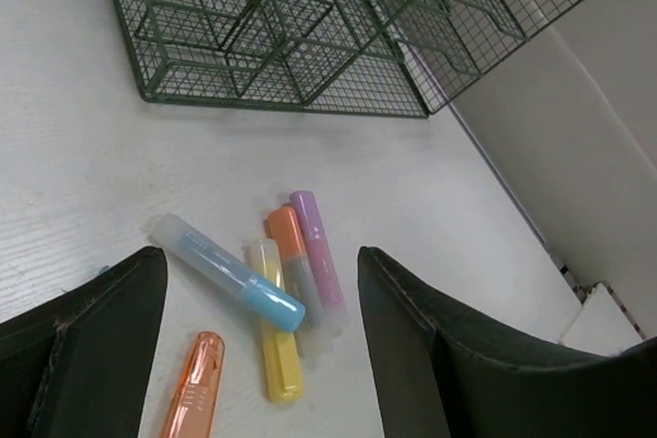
Operator: Considering only width, is the translucent blue highlighter pen located at (258, 295) too wide to pass between fingers opened to 5 centimetres?
Robot: No.
Operator: Express, in the camera's frame, the shift needed to bring the yellow highlighter pen located at (283, 368) to the location of the translucent blue highlighter pen located at (258, 295): left/right, up/down, forward/back. [centimeters] Roughly is fine. Positive means right and up and forward.
Robot: [-2, 5, 0]
